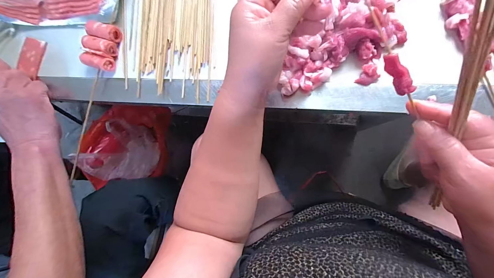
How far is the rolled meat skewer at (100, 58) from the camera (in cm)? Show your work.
Edge pixels: (110, 23), (70, 181)
Real size ~ 25.0 cm
Size in pixels = sqrt((110 - 70)**2 + (181 - 23)**2) = 163 px
Focal length ~ 220 px
Distance from the camera = focal length * real size / size in pixels = 220 * 25.0 / 163 = 33.7 cm
